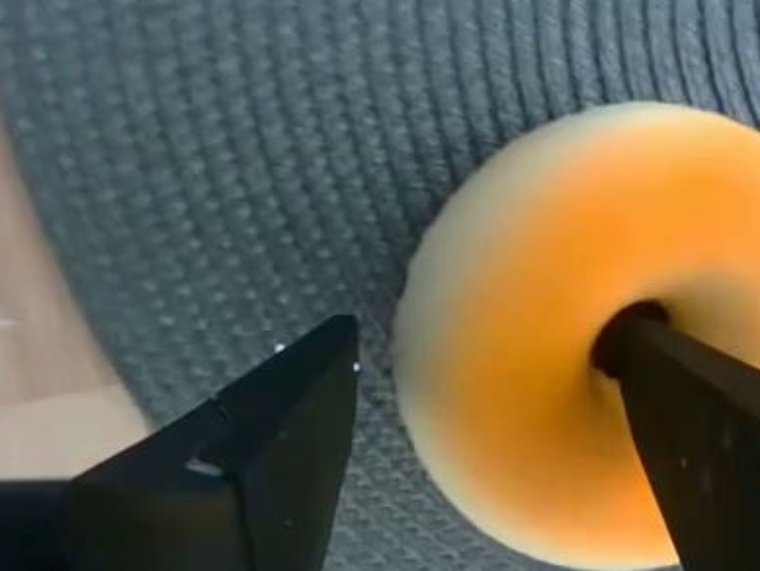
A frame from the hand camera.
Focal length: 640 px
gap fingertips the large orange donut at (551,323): 15 millimeters
